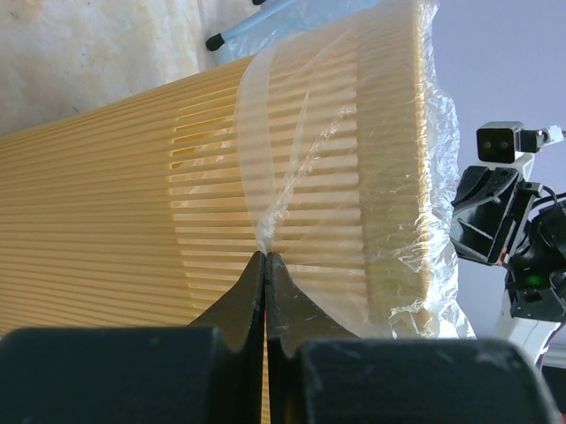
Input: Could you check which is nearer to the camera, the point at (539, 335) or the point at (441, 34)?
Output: The point at (539, 335)
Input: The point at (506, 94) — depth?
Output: 0.736 metres
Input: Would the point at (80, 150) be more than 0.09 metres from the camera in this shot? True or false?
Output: True
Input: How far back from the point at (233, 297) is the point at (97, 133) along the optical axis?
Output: 0.092 metres
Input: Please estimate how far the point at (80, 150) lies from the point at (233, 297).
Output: 0.144 metres
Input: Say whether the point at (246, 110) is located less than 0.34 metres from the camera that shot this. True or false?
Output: True
